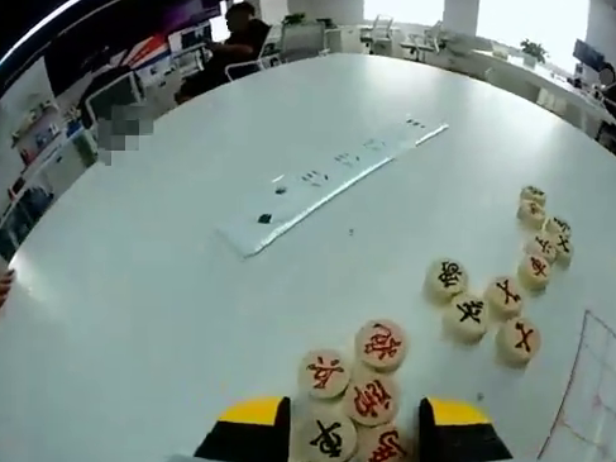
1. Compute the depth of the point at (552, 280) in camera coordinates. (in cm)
That's 13.3 centimetres.
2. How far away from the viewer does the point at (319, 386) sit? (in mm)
Its depth is about 111 millimetres.
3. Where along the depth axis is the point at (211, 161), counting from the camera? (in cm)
The depth is 30.2 centimetres.
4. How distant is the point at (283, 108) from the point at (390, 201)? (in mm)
Estimated: 275 millimetres.
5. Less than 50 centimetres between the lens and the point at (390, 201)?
Yes.
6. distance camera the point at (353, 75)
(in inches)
Depth: 20.2 inches.
